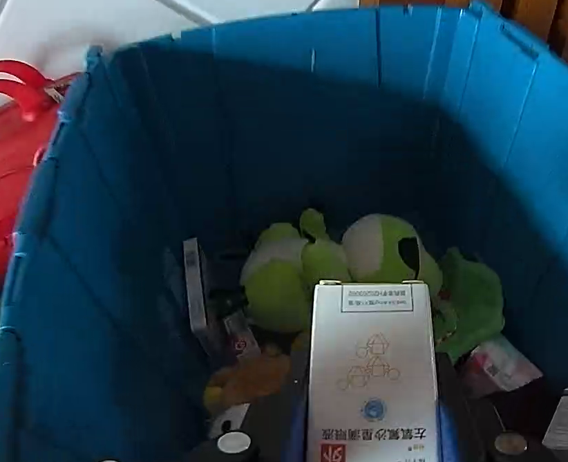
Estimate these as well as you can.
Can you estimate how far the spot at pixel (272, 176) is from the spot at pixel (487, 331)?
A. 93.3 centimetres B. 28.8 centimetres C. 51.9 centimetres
B
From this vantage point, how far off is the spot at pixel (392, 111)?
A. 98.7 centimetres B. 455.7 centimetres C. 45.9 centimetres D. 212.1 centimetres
C
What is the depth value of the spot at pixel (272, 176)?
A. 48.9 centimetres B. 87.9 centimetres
A
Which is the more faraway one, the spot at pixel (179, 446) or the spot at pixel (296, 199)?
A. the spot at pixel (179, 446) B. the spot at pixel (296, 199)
B
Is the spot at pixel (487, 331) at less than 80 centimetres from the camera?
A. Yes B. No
A
